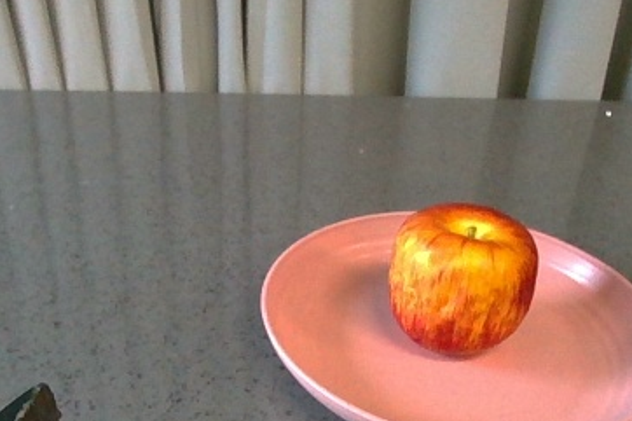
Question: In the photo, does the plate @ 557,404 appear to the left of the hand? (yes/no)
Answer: no

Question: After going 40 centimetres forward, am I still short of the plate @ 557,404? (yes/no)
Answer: no

